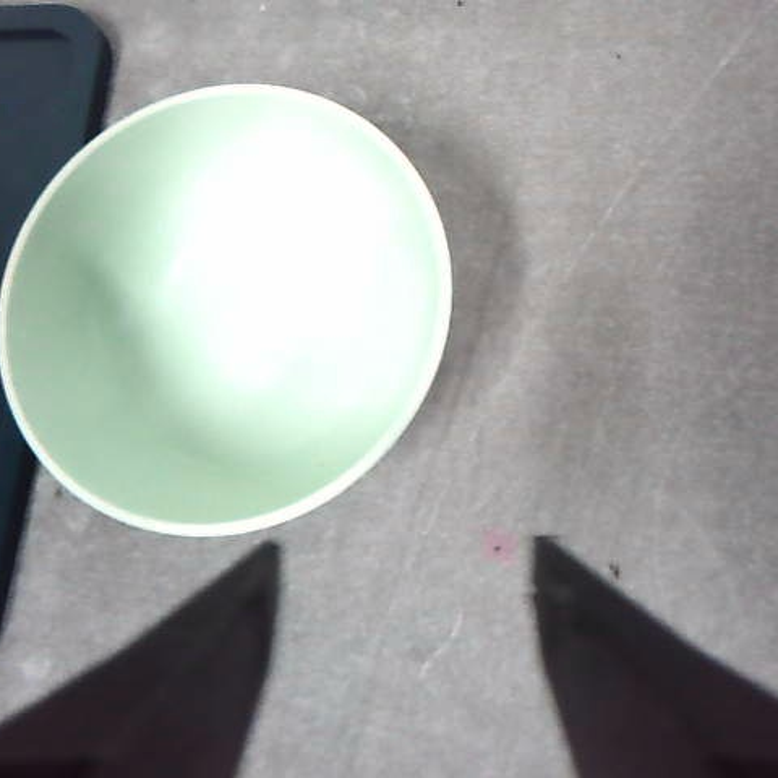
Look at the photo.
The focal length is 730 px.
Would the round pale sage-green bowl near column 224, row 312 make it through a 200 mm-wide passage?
yes
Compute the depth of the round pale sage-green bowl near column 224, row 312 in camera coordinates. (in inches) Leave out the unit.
10.9
